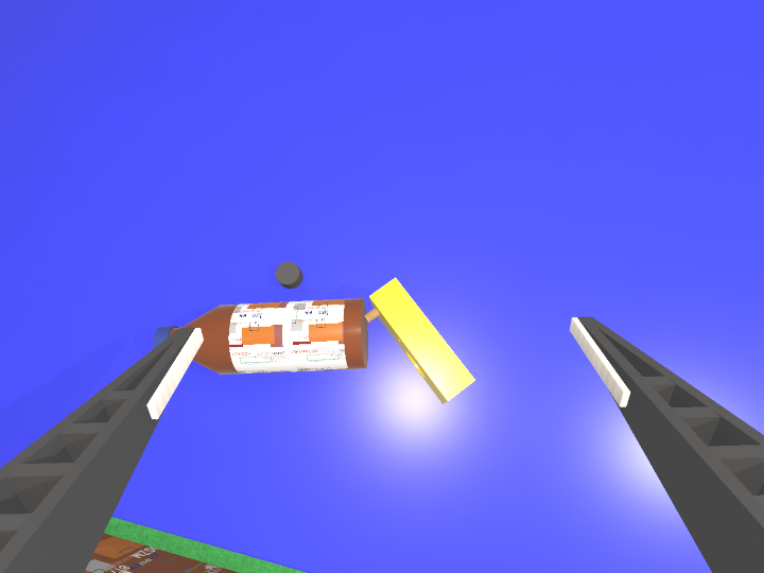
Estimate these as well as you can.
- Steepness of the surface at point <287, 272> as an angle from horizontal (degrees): 0
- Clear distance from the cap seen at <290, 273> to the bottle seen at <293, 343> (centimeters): 2.6
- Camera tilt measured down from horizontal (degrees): 73
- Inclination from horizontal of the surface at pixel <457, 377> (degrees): 0
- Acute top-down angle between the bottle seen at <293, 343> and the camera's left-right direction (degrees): 2
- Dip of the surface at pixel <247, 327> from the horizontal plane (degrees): 7
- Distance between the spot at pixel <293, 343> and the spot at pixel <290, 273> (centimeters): 9.4
